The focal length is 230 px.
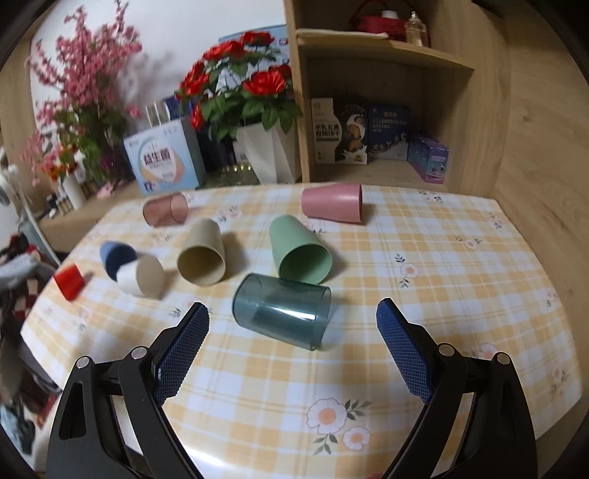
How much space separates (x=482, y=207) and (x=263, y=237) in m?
0.538

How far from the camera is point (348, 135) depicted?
62.8cm

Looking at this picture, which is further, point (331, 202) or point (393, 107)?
point (393, 107)

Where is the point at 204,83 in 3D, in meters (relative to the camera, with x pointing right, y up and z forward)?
(-0.172, 0.322, 0.346)

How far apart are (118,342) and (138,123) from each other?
1.057 meters

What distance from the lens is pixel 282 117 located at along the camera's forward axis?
0.397m

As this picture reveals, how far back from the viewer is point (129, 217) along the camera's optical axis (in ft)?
1.768

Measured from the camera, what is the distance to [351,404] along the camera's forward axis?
179 mm

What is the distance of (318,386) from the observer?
0.199 metres

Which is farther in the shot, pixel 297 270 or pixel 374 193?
pixel 374 193

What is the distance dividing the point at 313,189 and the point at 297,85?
0.229 m

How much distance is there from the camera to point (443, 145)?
1.693 feet

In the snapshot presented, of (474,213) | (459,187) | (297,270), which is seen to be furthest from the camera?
(459,187)

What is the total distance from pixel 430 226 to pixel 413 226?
0.037 m

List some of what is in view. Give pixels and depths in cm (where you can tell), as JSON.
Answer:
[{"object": "blue cup", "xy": [117, 258], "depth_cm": 31.8}, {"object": "white cup", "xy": [142, 276], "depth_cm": 28.0}, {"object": "shelf boxes", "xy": [388, 127], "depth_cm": 64.4}, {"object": "red cup", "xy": [70, 282]}]

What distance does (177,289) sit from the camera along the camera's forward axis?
0.318 meters

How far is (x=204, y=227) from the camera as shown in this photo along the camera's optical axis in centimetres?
34.1

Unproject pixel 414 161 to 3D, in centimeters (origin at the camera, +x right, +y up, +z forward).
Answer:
(41.2, 27.7, 64.2)
